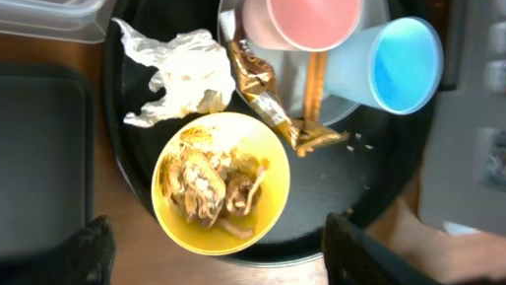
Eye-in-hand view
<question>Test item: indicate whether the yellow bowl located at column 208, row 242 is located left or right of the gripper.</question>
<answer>Left, no doubt.</answer>
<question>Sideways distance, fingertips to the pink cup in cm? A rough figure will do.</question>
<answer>Best guess: 7 centimeters right.</answer>
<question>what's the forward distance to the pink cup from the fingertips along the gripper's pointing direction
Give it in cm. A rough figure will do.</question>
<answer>18 centimeters forward.</answer>
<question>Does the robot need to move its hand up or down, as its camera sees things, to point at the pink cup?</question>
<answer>The answer is up.</answer>
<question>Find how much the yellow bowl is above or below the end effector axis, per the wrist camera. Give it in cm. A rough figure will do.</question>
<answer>Jog 15 centimeters down.</answer>
